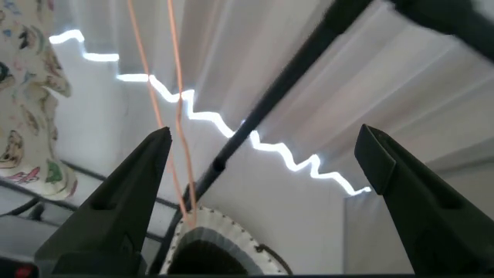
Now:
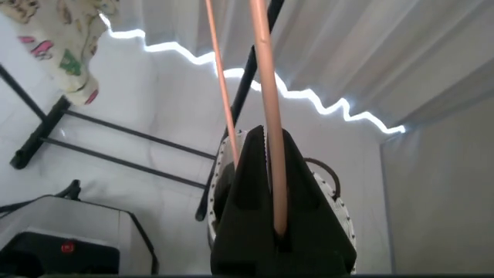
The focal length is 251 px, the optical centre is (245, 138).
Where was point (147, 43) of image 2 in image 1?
[120, 72]
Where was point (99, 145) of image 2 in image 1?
hidden
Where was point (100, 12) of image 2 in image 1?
[56, 92]
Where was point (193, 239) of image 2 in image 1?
out of view
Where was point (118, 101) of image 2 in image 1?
[80, 135]
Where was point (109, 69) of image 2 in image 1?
[75, 98]
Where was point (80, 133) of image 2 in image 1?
hidden
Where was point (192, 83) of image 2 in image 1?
[163, 120]
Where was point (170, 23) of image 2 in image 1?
[148, 57]
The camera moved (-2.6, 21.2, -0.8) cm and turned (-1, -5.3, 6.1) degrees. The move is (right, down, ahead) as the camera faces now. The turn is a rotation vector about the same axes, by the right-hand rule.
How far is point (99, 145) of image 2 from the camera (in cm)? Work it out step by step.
Match in image 1: hidden, so can't triangulate
Estimated depth ≈ 105.0 cm
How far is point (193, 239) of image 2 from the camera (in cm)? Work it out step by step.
Match in image 1: out of view, so can't triangulate
Estimated depth ≈ 100.1 cm
